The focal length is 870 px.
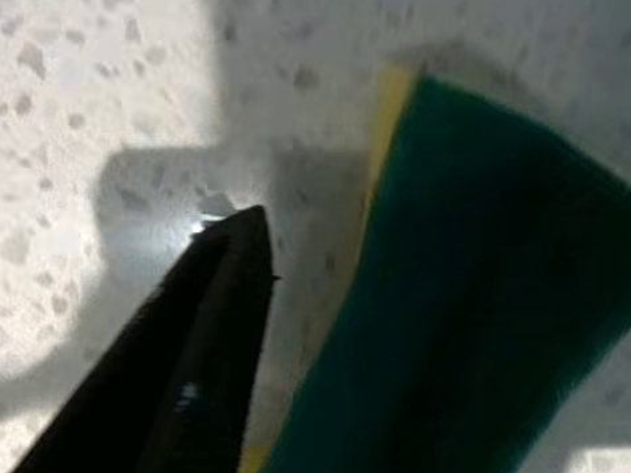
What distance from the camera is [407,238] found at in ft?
0.404

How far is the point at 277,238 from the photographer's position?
0.155 meters

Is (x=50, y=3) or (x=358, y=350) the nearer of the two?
(x=358, y=350)

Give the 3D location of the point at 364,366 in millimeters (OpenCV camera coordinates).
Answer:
(7, 18, 123)

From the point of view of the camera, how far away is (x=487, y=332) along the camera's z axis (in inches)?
4.70

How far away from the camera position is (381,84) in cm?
14.7

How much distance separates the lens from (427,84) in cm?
14.3

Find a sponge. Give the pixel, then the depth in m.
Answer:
(451, 372), 0.120 m

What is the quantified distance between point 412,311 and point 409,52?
0.048 meters

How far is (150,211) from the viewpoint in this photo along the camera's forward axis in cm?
15.8

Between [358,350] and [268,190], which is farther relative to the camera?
[268,190]

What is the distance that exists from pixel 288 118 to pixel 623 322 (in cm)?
6.5

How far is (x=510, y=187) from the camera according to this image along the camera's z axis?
0.412 feet

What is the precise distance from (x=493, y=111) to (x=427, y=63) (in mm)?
16

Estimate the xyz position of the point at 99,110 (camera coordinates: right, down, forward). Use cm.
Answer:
(-3.5, -2.1, 15.6)

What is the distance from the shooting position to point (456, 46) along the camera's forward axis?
0.472 feet
